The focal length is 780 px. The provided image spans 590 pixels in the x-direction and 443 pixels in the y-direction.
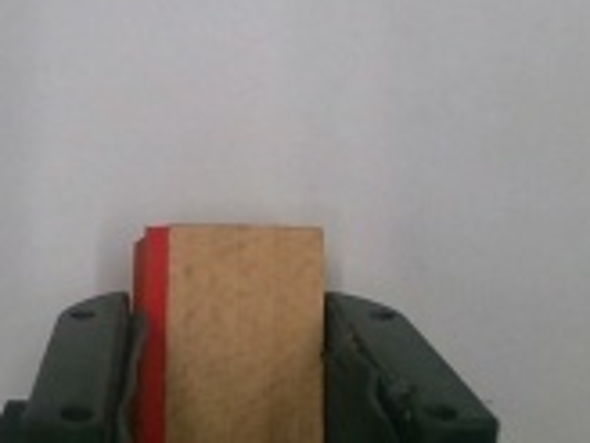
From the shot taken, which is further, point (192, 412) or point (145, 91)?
point (145, 91)

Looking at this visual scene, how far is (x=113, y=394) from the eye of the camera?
7.1 centimetres

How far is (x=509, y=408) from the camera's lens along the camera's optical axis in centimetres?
11.7

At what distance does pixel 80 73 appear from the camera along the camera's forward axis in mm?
120

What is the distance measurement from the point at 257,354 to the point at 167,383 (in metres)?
0.010

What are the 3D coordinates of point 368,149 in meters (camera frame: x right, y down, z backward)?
(0.010, -0.010, -0.122)

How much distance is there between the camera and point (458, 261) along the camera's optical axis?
0.120m

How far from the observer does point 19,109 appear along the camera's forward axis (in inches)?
4.66

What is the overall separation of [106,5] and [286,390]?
71mm

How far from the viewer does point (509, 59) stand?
0.417 ft

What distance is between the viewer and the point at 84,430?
64 mm

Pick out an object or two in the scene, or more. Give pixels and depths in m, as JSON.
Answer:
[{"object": "small wooden block", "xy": [239, 361], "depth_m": 0.084}]

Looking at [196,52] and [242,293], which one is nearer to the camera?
[242,293]

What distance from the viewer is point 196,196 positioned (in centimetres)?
11.8

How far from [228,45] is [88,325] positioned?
57 millimetres

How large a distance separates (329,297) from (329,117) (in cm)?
3.8

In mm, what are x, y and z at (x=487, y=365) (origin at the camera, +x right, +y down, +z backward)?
(27, 21, -118)

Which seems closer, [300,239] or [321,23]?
[300,239]
